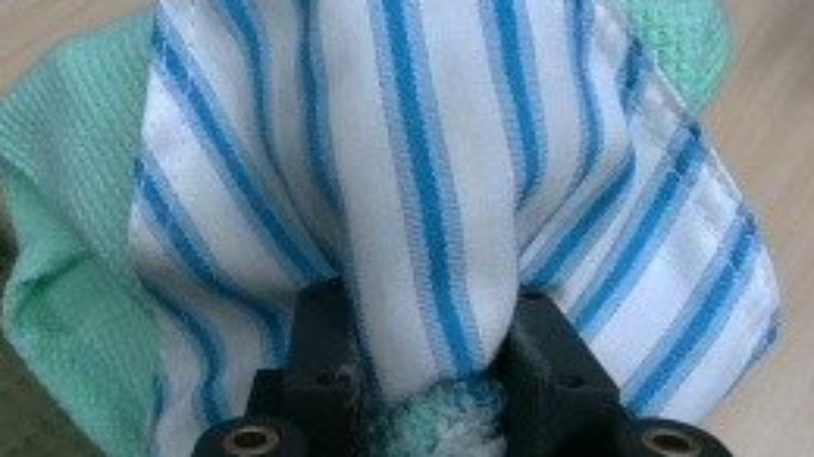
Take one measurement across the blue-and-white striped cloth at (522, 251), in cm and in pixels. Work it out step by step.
True size ≈ 10.0 cm
Edge pixels: (133, 251), (762, 251)
Size in pixels = 762 − 133 = 629 px
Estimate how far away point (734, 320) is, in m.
0.107
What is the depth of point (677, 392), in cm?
10.6
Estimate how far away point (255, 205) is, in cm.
10.7
